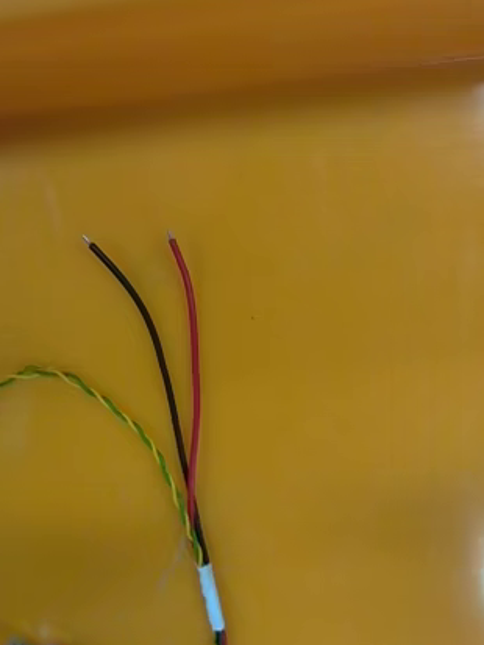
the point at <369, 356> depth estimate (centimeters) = 17.3
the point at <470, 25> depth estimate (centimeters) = 12.6
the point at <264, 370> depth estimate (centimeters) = 17.4
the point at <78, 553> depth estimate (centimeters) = 18.8
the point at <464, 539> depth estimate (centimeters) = 18.7
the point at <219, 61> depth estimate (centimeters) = 13.0
